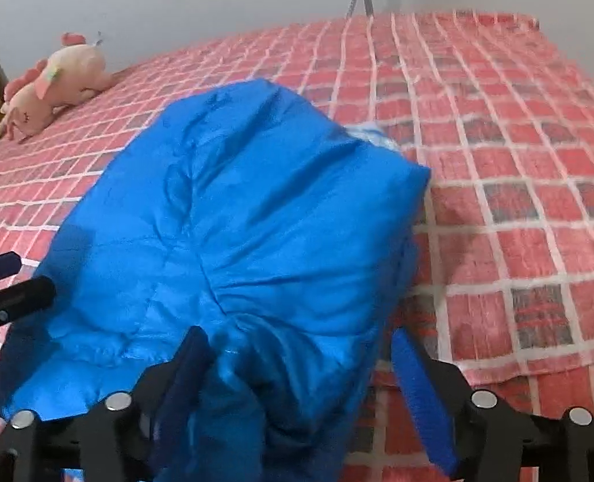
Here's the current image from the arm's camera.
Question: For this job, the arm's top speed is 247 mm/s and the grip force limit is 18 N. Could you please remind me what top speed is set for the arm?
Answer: The arm's top speed is set to 247 mm/s.

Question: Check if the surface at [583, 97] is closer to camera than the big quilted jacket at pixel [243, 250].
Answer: nope

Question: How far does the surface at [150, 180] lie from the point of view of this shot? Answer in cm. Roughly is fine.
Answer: 18 cm

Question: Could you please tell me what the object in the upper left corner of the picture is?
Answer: It is a pink plush toy.

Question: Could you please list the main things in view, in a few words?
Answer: Blue quilted item, red checked cover, pink plush toy, black gripper parts

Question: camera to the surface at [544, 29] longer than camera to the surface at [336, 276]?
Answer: yep

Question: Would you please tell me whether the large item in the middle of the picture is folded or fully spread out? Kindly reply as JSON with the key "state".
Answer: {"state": "folded"}

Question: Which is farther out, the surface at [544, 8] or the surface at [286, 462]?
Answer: the surface at [544, 8]

